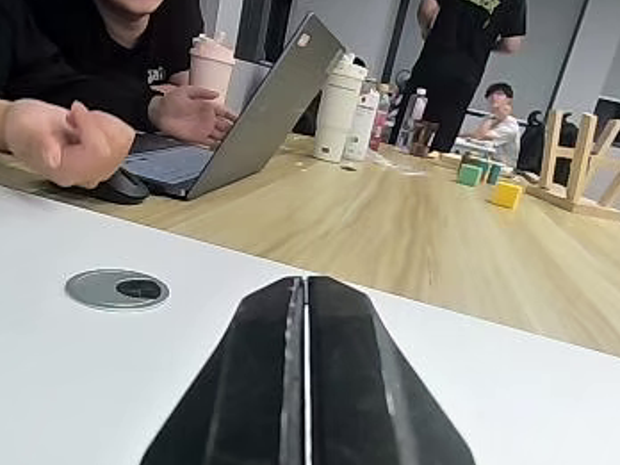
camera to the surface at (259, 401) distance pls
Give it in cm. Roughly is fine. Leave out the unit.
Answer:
6
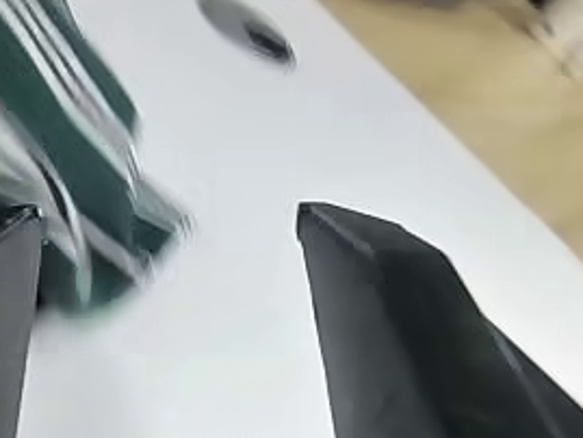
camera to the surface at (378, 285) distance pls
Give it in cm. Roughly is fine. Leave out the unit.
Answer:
7
